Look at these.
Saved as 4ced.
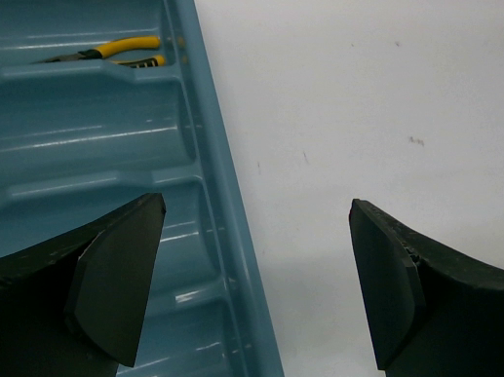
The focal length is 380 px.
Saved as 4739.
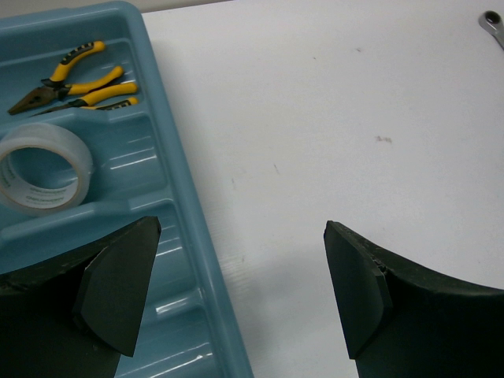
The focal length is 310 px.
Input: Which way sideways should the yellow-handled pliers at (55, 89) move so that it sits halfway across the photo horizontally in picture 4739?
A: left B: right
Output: B
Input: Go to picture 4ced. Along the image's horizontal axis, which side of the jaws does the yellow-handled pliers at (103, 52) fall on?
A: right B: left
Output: B
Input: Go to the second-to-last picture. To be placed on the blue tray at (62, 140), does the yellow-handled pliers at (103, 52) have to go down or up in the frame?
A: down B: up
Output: A
